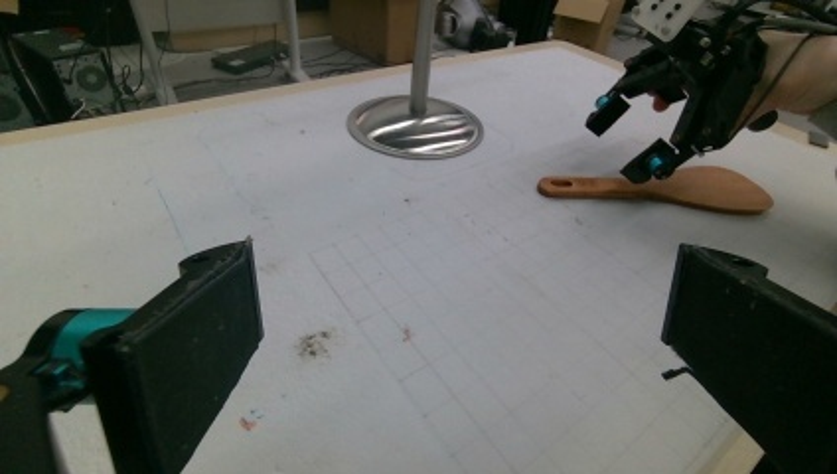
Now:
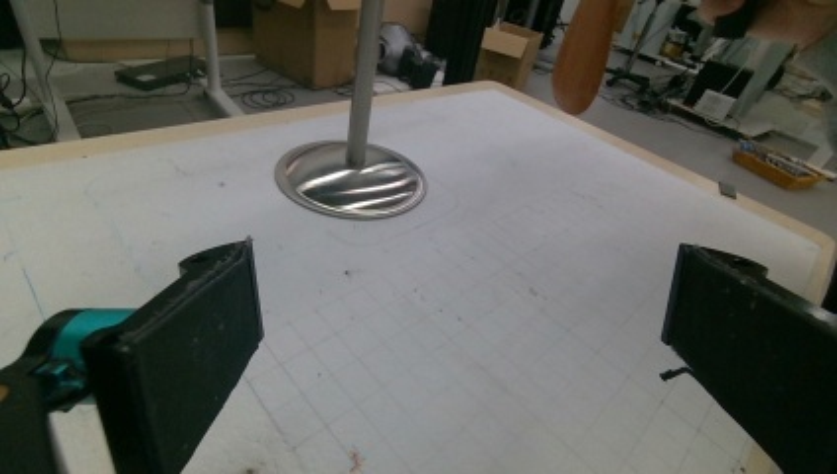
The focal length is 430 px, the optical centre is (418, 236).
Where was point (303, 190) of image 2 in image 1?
[372, 136]
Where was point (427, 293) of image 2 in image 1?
[477, 218]
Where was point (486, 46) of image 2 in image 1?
[561, 12]
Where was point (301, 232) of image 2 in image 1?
[368, 168]
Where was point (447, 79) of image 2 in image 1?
[516, 45]
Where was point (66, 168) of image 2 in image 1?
[183, 120]
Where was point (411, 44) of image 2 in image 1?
[483, 15]
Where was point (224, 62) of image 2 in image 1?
[304, 44]
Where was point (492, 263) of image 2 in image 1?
[541, 197]
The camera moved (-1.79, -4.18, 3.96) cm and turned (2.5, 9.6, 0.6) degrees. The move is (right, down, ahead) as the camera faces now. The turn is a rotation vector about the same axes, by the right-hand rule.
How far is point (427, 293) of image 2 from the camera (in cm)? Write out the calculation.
Same point in image 1: (477, 218)
Lens distortion: small
With the camera's turn undone = (477, 218) rotated by (-2.5, -9.6, -0.6) degrees = (404, 237)
Shift in y = 237 - 293 = -56 px
Pixels from centre = 237 - 236 = 1 px
Depth = (focal length × move down - pixels from centre × move ahead) / shift = (430 × (-4.18) - 1 × 3.96) / (-56) = (-1797.4 - 3.96) / (-56) = -1801.36 / (-56) = 32.2 cm
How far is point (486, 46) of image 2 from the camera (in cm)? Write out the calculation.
Same point in image 1: (561, 12)
Lens distortion: small
With the camera's turn undone = (561, 12) rotated by (-2.5, -9.6, -0.6) degrees = (480, 42)
Shift in x = 480 - 486 = -6 px, too small to triangulate
Depth ≈ 260.6 cm
